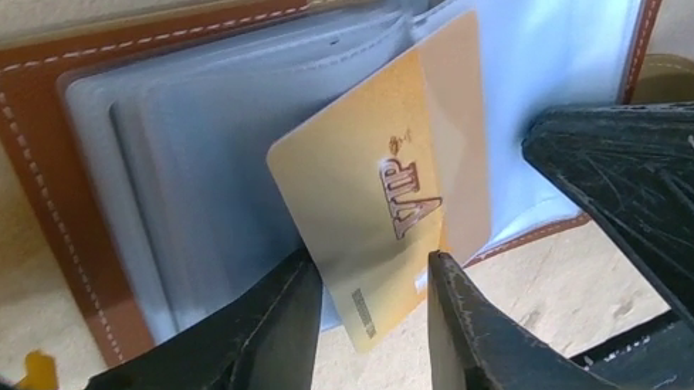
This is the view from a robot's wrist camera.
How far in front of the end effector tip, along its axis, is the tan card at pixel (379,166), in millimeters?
10 mm
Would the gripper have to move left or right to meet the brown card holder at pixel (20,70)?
left
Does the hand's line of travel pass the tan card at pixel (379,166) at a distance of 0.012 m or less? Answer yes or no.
no
